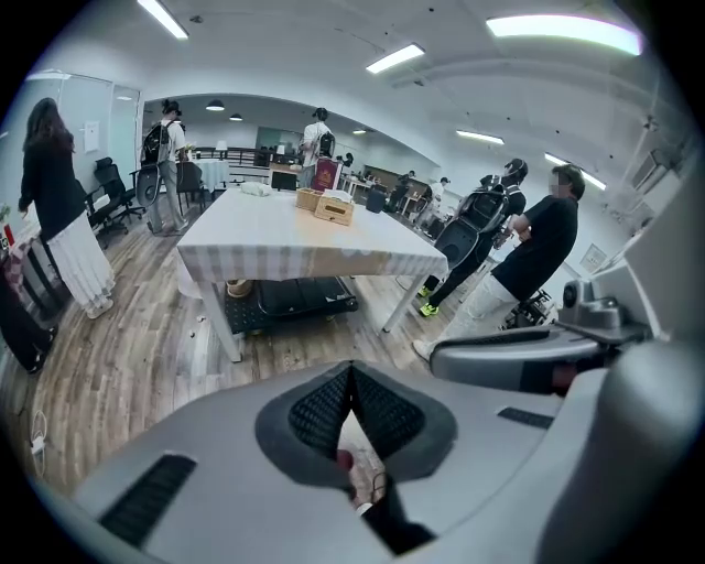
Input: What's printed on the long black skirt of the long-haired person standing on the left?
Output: The skirt is white, not black.
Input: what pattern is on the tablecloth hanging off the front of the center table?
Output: Stripes or checks, in pale tones
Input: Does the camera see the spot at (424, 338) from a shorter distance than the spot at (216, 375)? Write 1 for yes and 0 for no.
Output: 0
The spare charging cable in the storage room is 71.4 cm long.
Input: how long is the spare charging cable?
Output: The spare charging cable is 71.4 cm long.
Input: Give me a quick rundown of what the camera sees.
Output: A fisheye view of a bright, open office-like room with a wood-look floor and strip lights on the ceiling. A table with a cloth over it stands in the middle with baskets on top, and several people are standing around, some wearing bulky backpack gear. Grey equipment fills the foreground.
